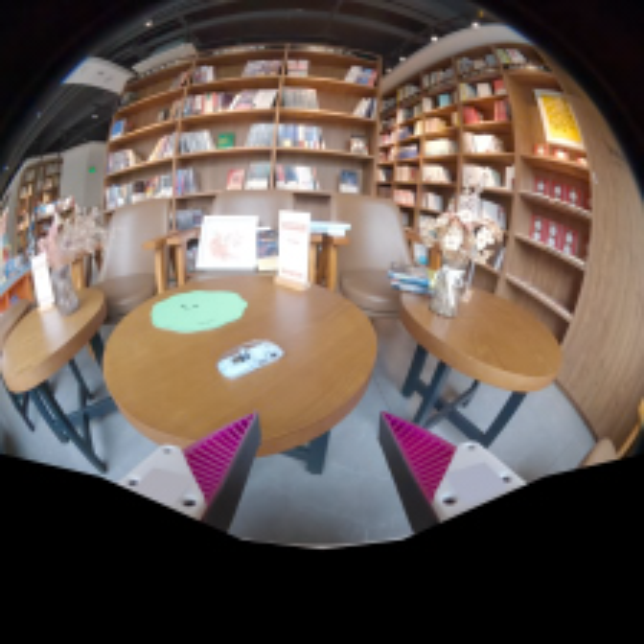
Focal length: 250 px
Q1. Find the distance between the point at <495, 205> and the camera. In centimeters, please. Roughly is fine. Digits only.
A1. 176

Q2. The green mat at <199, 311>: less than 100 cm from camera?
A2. yes

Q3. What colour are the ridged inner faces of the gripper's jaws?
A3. Magenta pink

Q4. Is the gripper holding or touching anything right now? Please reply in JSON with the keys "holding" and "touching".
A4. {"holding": null, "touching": null}

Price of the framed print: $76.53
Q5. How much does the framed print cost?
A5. $76.53

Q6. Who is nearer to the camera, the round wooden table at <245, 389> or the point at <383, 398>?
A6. round wooden table at <245, 389>

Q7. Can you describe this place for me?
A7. It looks like a bookshop or library seating area, with tall wooden shelves full of books along the walls. Round wooden tables with dark legs stand in front of padded chairs, and some hold dried flowers in vases, signs and other small items. The open jaws of a gripper reach in from the bottom of the view.

